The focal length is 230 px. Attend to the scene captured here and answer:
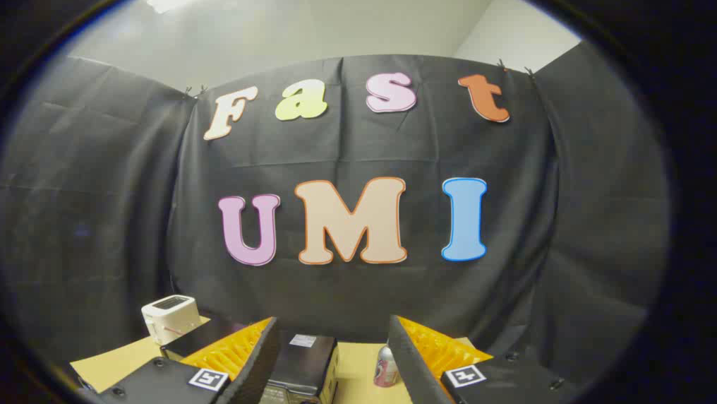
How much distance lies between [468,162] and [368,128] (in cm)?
35.3

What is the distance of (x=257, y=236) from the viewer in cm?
75.9

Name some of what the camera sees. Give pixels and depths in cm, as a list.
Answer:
- dark toaster oven [304, 381]: 24.9 cm
- pink drink can [384, 369]: 40.1 cm
- white pop-up toaster [169, 316]: 44.6 cm

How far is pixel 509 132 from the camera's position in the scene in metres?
0.68

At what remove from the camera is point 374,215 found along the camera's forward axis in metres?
0.70

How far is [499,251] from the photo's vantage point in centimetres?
63.9

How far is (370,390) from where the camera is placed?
1.290 feet

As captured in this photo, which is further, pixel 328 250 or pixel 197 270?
pixel 197 270

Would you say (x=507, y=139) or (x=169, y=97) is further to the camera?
(x=169, y=97)

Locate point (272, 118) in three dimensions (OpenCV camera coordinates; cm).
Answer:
(-32.6, -38.9, 81.5)

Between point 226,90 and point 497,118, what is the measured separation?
121.2cm

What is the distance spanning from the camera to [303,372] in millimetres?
275

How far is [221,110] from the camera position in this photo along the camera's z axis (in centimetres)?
88.2

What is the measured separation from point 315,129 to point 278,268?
0.57 meters

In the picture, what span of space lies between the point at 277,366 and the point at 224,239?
649 mm

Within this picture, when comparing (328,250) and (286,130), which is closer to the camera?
(328,250)

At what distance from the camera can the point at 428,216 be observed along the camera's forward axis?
686 millimetres

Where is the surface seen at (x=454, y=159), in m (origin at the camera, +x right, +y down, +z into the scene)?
(0.312, -0.165, 0.695)
